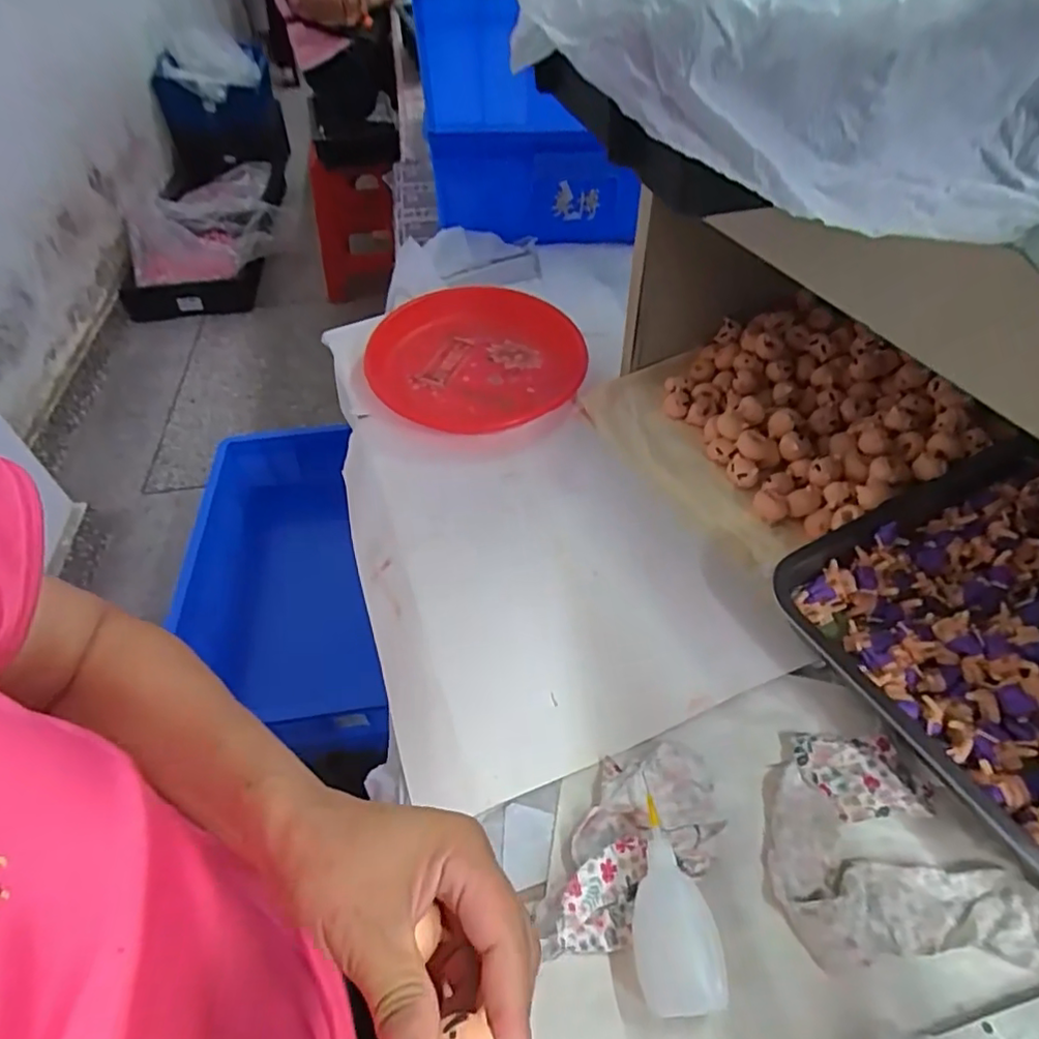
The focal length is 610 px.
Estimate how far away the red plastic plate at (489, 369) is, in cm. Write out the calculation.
Edge pixels: (362, 359), (588, 359)
True size: about 26.0 cm
Apparent size = 588 - 362 = 226 px
Depth = focal length * true size / apparent size = 610 * 26.0 / 226 = 70.2 cm
